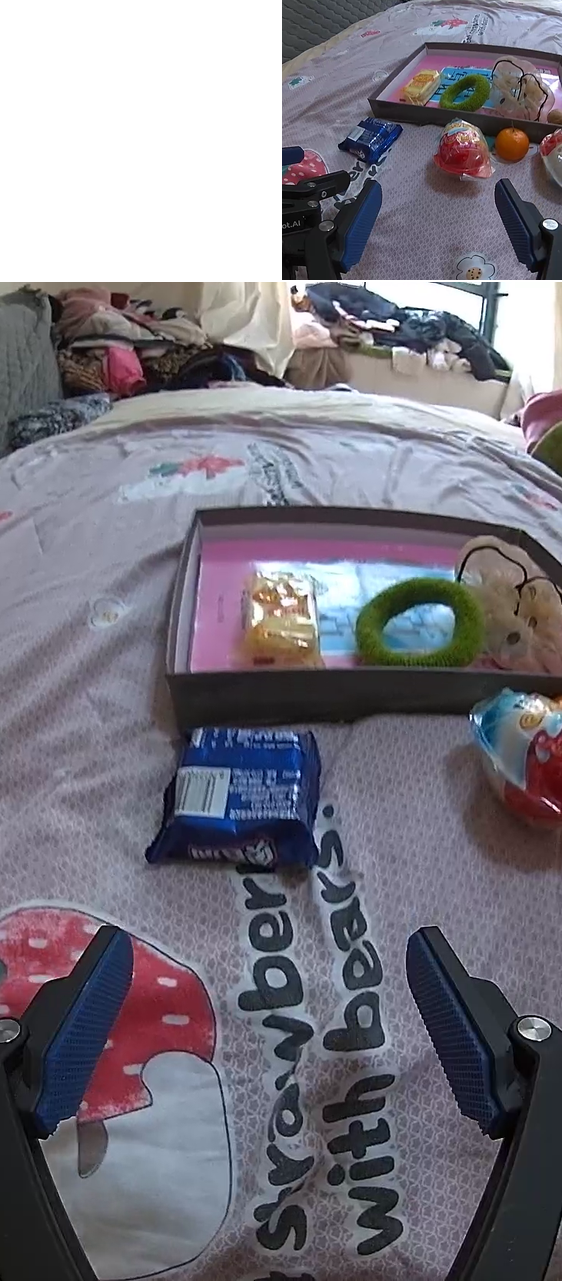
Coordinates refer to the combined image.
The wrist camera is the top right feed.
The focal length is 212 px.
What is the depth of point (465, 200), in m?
0.19
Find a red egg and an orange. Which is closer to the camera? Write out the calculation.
Red egg: at (464, 150), depth ≈ 17.9 cm
Orange: at (512, 144), depth ≈ 21.5 cm
Comparison: 17.9 < 21.5
Closer to the camera: red egg
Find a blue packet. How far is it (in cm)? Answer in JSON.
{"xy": [371, 140], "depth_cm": 24.2}
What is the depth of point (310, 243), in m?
0.06
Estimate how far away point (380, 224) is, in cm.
17.9
